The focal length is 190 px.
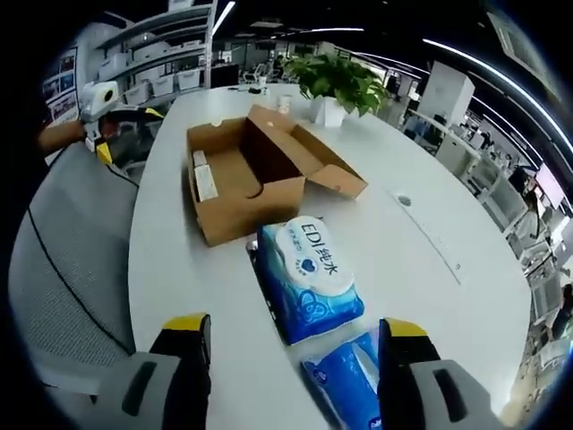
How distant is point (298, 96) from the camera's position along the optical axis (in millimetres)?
1008

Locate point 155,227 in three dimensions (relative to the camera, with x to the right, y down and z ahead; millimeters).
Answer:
(-252, -8, 272)

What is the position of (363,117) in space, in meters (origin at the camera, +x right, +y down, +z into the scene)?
(0.377, -0.635, 0.872)

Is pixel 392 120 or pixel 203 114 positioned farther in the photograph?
pixel 392 120

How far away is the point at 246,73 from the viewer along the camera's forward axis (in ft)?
12.26

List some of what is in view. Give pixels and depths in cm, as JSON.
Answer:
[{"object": "white worktop", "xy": [179, 305], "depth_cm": 20.5}, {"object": "shoe box", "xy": [246, 184], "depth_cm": 36.5}]

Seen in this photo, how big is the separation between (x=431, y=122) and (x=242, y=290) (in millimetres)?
3943

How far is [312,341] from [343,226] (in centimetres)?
20.2

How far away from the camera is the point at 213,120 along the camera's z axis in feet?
1.96

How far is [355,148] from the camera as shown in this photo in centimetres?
55.7

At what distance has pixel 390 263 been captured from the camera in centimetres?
29.3

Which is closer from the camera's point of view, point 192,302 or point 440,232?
point 192,302

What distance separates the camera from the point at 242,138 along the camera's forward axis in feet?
1.44

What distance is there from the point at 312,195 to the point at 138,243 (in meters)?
0.34

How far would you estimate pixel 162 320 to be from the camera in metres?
0.18

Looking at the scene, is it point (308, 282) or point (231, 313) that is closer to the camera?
point (308, 282)

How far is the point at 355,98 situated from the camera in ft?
1.69

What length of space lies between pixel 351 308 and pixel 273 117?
479 mm
